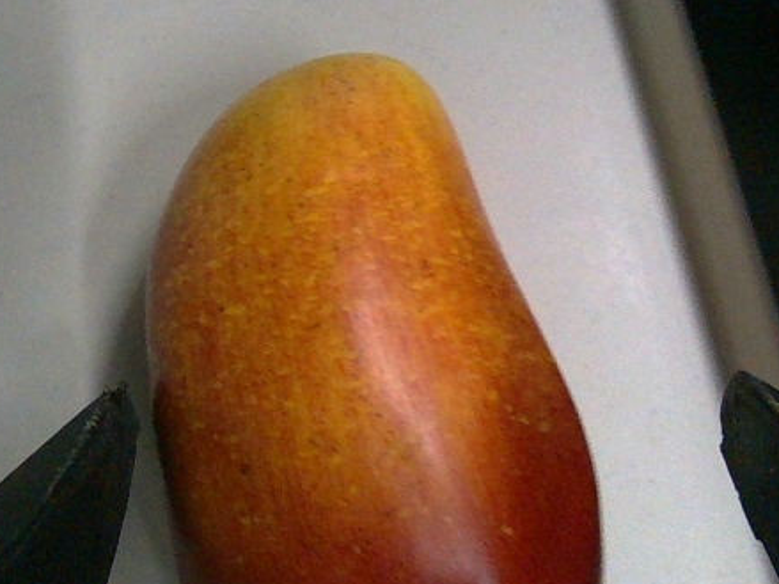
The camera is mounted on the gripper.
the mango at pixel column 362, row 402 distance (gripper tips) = 1.8 cm.
